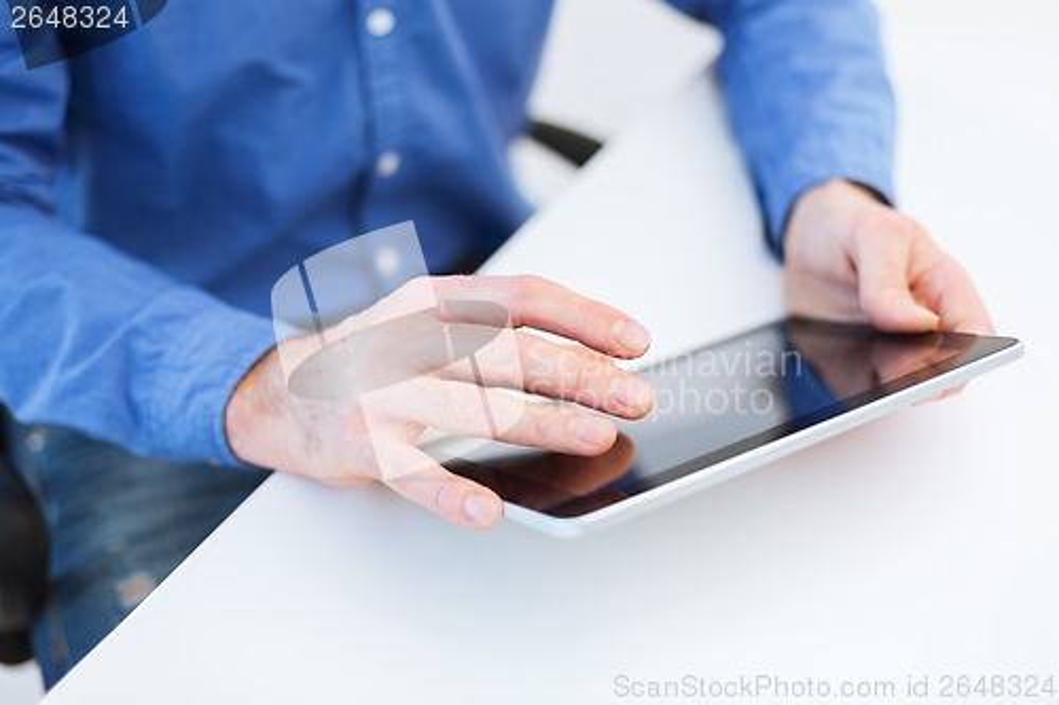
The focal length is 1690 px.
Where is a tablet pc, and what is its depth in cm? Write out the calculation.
Position in the image: (733, 416)
Opposite edges: (500, 496), (1013, 339)
Apparent size = sqrt((1013 - 500)^2 + (496 - 339)^2) = 536 px
Physical size: about 22.0 cm
Depth = focal length * physical size / apparent size = 1690 * 22.0 / 536 = 69.4 cm
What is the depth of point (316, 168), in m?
0.908
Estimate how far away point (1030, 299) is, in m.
0.828
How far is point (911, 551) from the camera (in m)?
0.709
